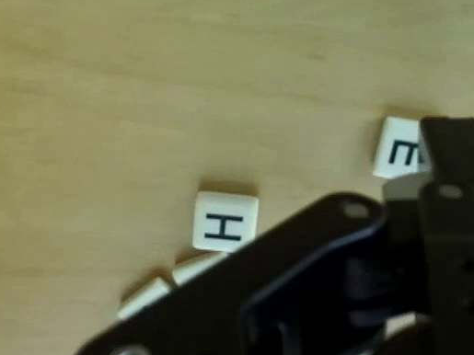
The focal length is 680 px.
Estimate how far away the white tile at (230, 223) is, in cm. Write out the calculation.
Real size: about 1.9 cm
Opposite edges: (194, 219), (256, 226)
Size in the image = sqrt((256 - 194)^2 + (226 - 219)^2) = 62 px
Distance = focal length * real size / size in the image = 680 * 1.9 / 62 = 20.8 cm
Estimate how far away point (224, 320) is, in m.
0.093
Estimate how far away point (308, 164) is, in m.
0.203
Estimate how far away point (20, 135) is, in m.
0.195
